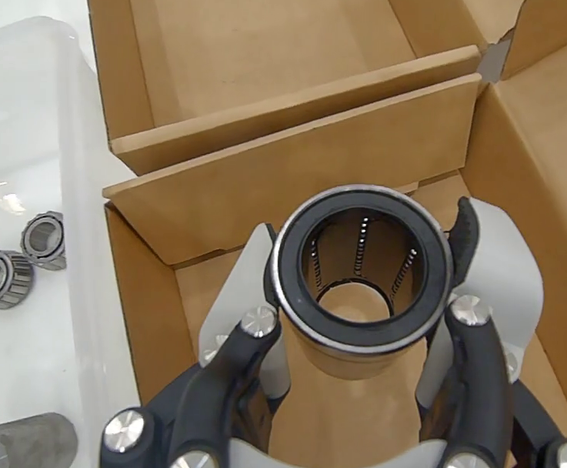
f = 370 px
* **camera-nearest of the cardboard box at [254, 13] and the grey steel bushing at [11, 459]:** grey steel bushing
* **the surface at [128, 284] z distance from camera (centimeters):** 19.3
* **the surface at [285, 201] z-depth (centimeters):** 21.9
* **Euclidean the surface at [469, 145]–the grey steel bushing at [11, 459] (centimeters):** 29.4
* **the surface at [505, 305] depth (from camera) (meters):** 0.083
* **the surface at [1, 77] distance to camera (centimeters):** 22.2
